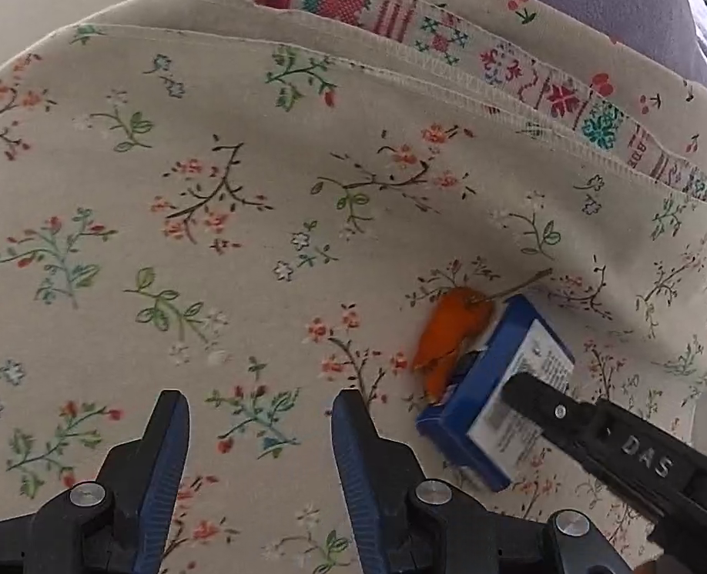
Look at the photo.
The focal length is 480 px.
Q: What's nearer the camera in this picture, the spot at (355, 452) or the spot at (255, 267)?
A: Comparing the spot at (355, 452) with the spot at (255, 267), the nearer to the camera is the spot at (355, 452).
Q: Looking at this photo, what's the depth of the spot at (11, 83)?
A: From where the picture was taken, the spot at (11, 83) is about 0.175 meters away.
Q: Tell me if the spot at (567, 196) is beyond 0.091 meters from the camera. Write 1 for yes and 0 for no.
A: 1
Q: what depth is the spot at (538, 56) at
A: Along the camera's viewing axis, the spot at (538, 56) is 0.168 meters out.
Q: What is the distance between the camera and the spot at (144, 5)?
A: The estimated depth of the spot at (144, 5) from the camera is 0.168 meters.
